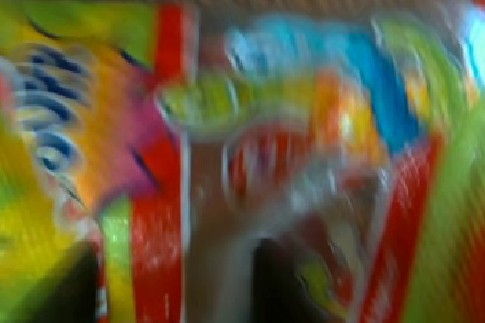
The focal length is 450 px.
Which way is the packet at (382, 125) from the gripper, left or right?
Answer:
right
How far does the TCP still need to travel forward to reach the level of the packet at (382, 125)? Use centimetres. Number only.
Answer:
3.3
